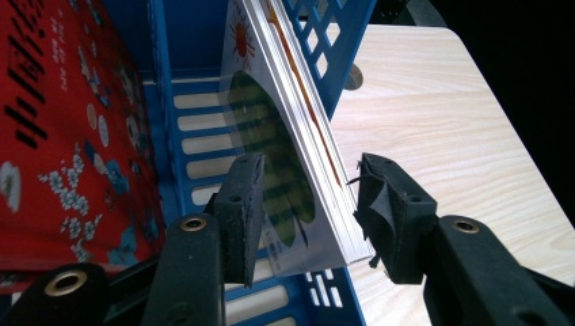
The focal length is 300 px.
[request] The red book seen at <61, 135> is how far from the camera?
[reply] approx. 10.7 cm
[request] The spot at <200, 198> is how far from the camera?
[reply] approx. 25.0 cm
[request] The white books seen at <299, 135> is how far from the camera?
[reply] approx. 14.9 cm
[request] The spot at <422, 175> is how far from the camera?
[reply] approx. 33.5 cm
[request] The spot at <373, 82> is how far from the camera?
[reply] approx. 37.3 cm
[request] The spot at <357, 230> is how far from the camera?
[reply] approx. 12.7 cm
